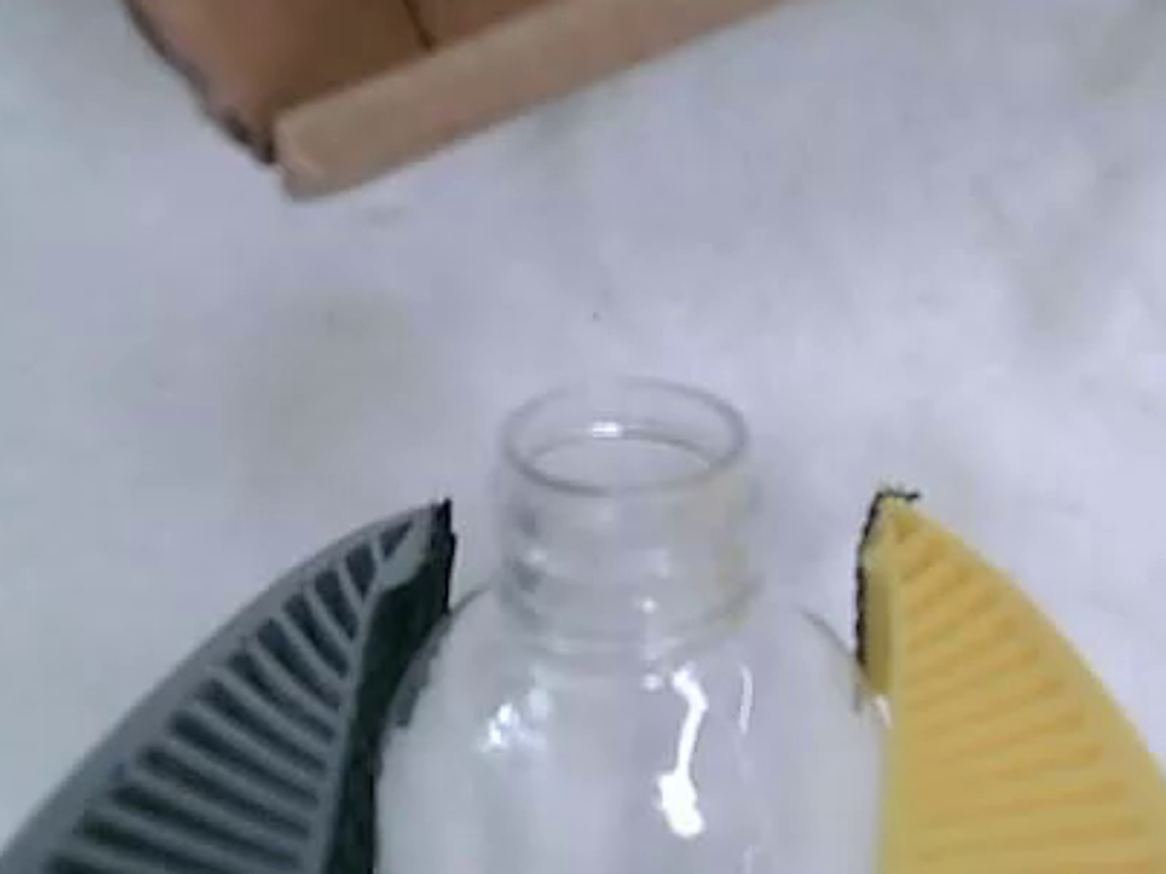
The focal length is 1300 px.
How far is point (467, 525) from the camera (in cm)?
13.8
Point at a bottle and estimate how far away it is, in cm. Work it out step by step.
Location: (629, 768)
Endpoints: (404, 700), (881, 719)
Apparent size = sqrt((881 - 404)^2 + (719 - 700)^2) = 477 px
True size ≈ 3.7 cm
Depth = focal length * true size / apparent size = 1300 * 3.7 / 477 = 10.1 cm
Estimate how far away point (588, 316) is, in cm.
13.4
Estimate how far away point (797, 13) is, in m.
0.128
